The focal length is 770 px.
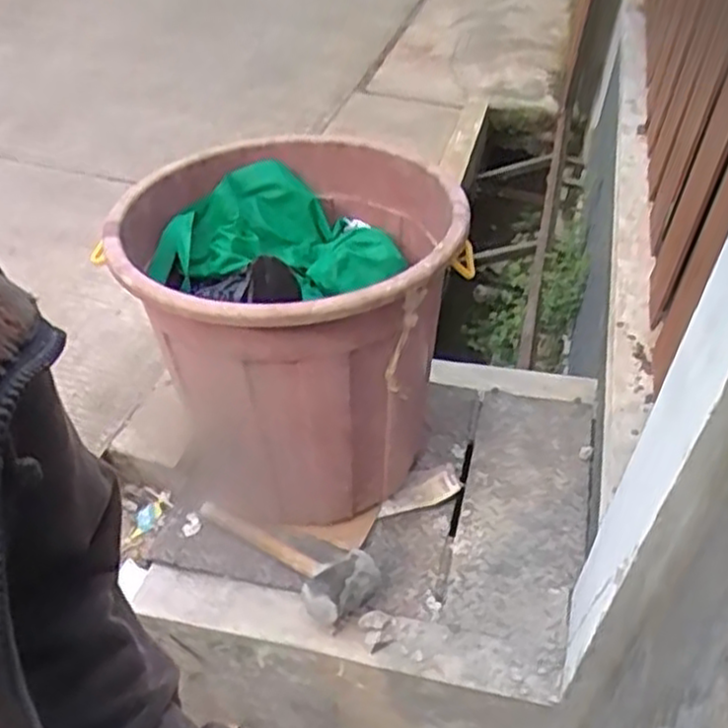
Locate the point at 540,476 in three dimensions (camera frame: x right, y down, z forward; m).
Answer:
(0.276, 0.177, 1.206)

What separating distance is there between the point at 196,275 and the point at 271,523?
0.404 m

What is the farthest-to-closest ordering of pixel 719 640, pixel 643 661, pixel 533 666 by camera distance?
1. pixel 533 666
2. pixel 643 661
3. pixel 719 640

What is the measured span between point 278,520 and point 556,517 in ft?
1.416

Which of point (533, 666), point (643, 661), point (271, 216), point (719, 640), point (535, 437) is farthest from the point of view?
point (535, 437)

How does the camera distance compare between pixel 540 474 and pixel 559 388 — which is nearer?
pixel 540 474

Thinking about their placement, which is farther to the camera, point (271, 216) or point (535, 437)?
point (535, 437)

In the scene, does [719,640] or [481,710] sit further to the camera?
[481,710]

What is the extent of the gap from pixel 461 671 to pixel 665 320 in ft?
1.907

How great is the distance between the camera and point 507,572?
110.9 cm

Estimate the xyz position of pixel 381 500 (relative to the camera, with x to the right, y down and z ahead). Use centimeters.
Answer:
(2.7, 21.3, 120.0)

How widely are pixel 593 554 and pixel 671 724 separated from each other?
1.102ft

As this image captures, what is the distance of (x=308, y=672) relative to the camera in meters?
1.069

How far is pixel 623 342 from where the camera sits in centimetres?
124.0

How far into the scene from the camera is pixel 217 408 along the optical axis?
107.6 cm

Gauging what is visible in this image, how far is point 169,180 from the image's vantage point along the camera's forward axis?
1139 mm

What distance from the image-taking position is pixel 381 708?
1091 millimetres

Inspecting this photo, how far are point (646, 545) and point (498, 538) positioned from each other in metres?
0.423

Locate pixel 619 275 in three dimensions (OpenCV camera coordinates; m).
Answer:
(0.447, -0.154, 1.340)

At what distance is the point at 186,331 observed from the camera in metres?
0.963

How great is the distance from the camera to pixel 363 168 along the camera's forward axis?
1217 mm

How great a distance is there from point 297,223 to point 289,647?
0.609 metres

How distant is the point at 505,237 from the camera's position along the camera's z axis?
2819 mm
